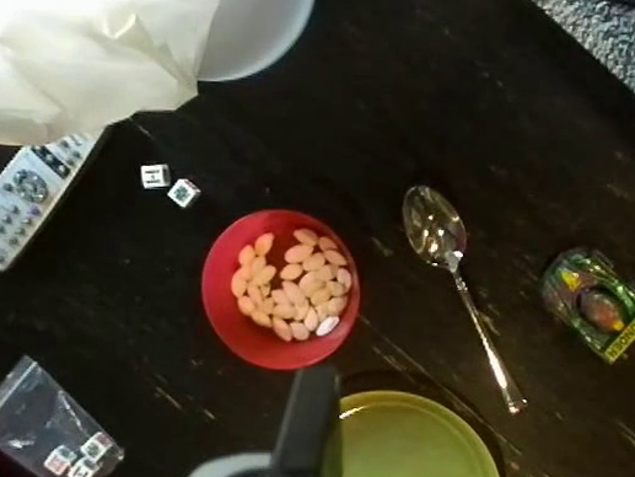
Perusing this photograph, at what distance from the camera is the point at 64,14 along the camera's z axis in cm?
39.2

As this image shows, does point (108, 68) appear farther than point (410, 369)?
No

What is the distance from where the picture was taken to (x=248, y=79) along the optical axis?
0.720 metres

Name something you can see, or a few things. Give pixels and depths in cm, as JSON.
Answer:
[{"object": "rounded green-yellow toy car", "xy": [598, 305], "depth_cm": 63.9}]

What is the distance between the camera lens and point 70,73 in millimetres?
415

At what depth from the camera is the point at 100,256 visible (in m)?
0.756

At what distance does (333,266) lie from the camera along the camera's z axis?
2.333 ft

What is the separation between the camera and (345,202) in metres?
0.712

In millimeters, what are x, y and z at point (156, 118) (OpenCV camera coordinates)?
(-125, -94, 738)

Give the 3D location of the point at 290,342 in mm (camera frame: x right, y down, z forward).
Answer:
(-21, 84, 727)

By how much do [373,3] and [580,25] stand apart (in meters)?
0.448

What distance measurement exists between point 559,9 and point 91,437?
2.267ft

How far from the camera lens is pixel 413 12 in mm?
690

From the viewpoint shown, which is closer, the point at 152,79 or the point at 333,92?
the point at 152,79

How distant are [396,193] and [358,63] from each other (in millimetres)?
104

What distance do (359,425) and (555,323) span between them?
17.9 cm

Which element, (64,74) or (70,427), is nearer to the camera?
(64,74)

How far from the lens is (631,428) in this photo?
2.241ft
